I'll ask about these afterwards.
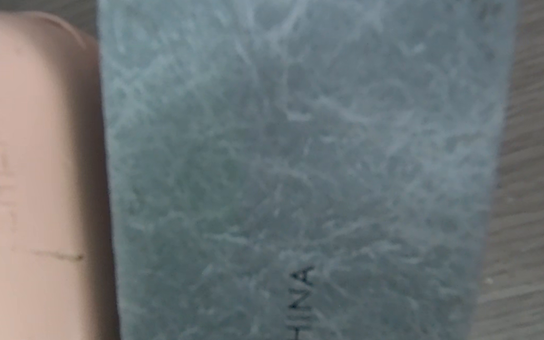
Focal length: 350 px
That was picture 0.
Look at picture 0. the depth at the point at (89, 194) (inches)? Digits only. 2.7
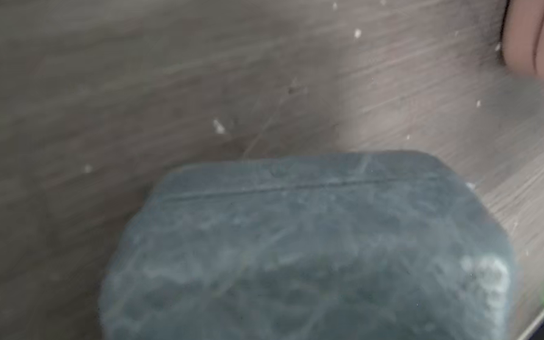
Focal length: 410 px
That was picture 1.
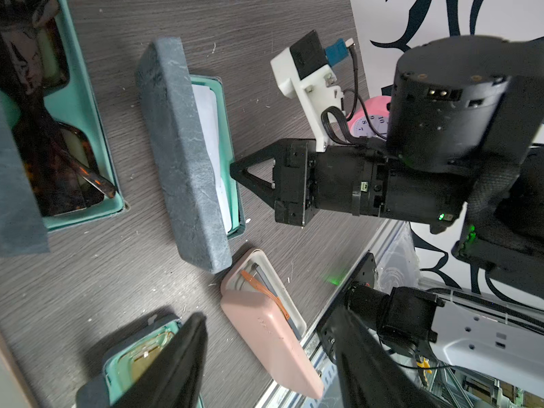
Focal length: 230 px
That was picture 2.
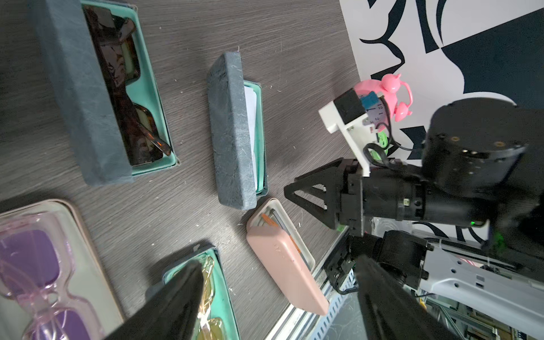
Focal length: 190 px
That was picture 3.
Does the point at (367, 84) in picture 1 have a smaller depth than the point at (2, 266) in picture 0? no
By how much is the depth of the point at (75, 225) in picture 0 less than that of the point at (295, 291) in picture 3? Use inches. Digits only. 8.6
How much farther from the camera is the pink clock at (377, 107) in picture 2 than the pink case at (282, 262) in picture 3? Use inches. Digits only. 4.2
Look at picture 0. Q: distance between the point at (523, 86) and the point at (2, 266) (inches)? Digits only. 4.6
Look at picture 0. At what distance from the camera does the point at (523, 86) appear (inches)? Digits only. 3.1
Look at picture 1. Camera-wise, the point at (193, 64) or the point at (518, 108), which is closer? point at (193, 64)
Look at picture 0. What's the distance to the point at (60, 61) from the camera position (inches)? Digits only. 2.7
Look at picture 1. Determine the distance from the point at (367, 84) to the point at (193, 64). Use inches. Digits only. 2.1
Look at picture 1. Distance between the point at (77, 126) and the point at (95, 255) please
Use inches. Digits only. 1.0
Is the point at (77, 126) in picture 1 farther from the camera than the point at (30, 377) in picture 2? no
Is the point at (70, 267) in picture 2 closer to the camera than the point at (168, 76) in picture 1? no
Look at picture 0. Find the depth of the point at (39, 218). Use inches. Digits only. 2.8
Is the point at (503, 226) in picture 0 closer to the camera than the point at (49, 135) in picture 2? yes
